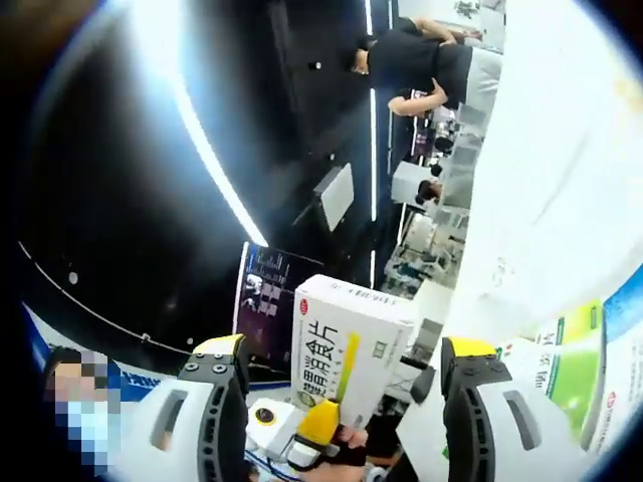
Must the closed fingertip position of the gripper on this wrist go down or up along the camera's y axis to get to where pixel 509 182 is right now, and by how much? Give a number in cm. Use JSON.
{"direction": "up", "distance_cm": 20.9}

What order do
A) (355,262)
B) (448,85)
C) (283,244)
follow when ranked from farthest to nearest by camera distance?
(355,262) > (283,244) > (448,85)

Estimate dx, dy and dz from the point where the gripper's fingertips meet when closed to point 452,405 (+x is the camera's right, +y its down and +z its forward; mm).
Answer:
(33, 8, -70)

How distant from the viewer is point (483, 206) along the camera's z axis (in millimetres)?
615

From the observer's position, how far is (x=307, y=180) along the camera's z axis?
3138mm

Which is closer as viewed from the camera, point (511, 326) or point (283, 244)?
point (511, 326)

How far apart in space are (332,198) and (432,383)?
130.36 inches

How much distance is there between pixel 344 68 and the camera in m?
2.705

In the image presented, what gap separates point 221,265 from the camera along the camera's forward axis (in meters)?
2.213

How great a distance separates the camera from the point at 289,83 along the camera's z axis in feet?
6.996

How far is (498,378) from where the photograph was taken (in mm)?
53

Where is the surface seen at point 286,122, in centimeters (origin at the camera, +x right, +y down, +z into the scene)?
(-72.4, -162.2, 240.3)

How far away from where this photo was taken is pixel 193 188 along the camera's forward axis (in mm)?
1628

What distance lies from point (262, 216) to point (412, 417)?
2.708 metres

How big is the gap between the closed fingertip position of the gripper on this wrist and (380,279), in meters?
5.391

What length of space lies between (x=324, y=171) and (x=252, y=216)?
5.458 ft

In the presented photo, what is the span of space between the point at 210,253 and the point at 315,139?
7.218 feet

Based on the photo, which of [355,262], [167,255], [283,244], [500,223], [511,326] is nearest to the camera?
[511,326]

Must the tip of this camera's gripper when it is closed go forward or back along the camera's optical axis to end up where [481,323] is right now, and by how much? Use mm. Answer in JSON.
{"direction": "forward", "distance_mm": 200}

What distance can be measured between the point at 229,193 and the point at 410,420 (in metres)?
2.057

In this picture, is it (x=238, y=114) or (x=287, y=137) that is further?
(x=287, y=137)

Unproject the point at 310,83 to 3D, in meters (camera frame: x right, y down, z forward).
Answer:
(-0.444, -2.317, 2.394)

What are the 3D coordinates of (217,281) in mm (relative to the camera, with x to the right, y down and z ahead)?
(-1494, 441, 2222)

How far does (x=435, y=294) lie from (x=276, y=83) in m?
3.063

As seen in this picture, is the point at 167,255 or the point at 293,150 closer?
the point at 167,255

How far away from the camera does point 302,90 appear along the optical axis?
235.7 centimetres

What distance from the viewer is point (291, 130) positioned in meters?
2.525
